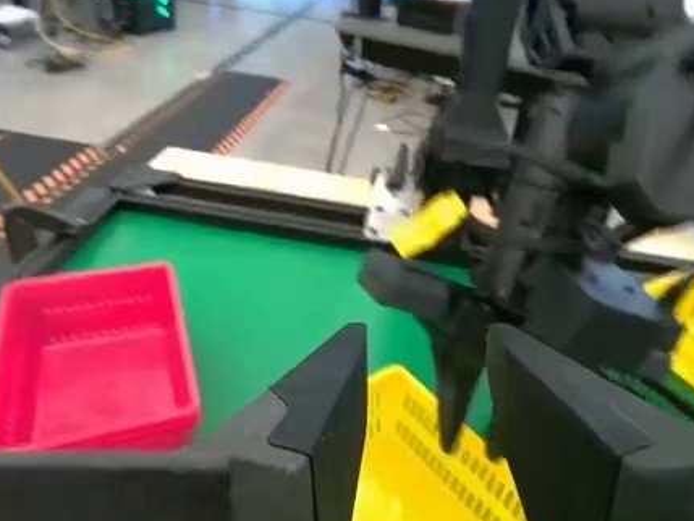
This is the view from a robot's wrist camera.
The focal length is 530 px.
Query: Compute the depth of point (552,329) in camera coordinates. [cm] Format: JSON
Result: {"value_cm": 23.4}
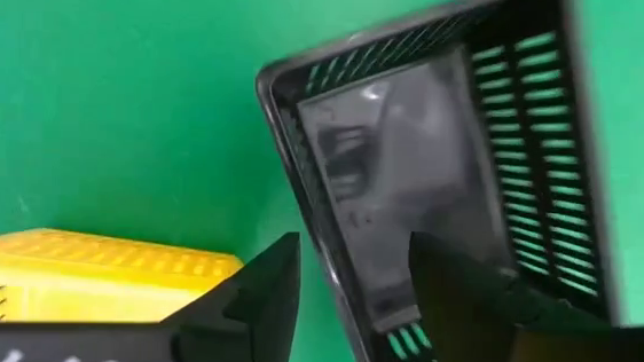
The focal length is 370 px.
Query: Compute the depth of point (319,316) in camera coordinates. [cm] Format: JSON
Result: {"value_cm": 19.7}
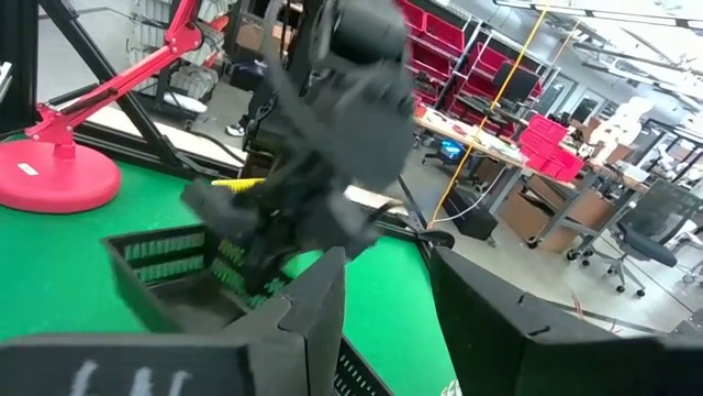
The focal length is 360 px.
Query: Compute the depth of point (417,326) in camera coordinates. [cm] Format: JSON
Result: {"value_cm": 55.1}
